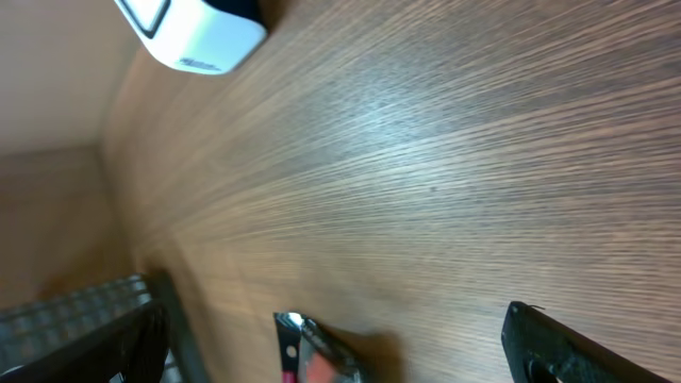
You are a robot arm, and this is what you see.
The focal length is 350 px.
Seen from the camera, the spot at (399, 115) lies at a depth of 0.194m.
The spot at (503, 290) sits 0.174m from the camera.
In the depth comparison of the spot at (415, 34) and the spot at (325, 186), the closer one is the spot at (415, 34).
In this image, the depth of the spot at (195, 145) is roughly 0.412m.
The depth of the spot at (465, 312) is 0.194m.
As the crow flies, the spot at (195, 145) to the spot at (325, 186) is 0.230m.
